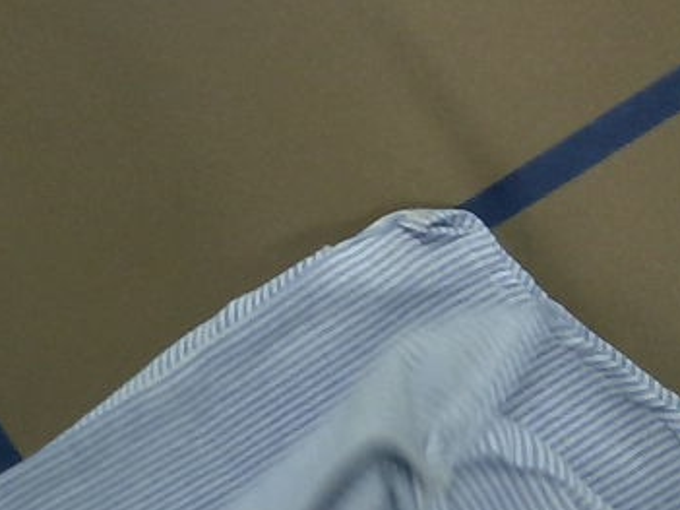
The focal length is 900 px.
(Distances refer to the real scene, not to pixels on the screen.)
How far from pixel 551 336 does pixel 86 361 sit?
4.87 inches

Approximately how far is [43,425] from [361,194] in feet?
0.355

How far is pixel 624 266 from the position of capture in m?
0.233

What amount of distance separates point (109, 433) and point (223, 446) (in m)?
0.031

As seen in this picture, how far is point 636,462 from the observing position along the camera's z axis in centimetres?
23.1

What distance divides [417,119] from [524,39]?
3.3cm

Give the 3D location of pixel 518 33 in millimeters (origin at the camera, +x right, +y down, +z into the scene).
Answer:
(45, -56, 232)

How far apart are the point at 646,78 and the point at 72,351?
0.166 meters

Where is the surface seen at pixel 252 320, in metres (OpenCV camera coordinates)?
(-0.023, 0.017, 0.234)

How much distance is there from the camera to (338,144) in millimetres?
235

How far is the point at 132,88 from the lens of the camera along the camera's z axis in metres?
0.237

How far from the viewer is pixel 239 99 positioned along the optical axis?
236 millimetres

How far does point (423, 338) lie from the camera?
9.15 inches

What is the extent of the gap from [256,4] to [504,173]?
0.255ft

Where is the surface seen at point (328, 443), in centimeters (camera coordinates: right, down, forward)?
(-0.3, 4.9, 23.5)

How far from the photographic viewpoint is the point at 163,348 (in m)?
0.240

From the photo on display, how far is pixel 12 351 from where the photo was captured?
242 millimetres

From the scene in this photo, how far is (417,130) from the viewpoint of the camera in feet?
0.767
